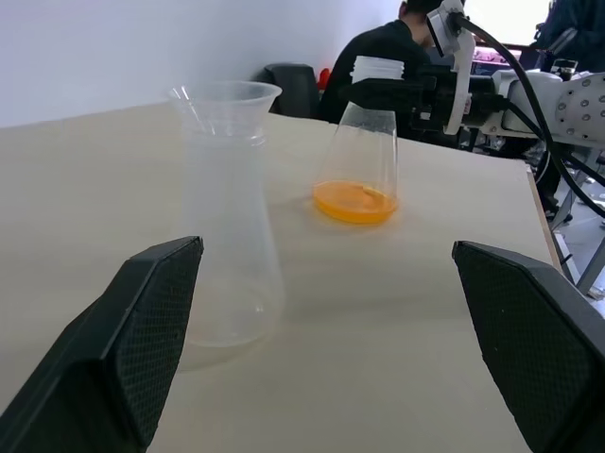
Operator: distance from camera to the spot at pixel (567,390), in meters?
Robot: 0.06 m
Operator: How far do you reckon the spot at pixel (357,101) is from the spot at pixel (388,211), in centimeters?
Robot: 13 cm
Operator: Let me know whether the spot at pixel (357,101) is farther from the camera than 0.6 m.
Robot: no
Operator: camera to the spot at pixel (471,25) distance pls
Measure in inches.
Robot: 11 in
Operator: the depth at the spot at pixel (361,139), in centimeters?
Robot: 35 cm
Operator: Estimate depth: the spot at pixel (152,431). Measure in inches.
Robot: 3 in
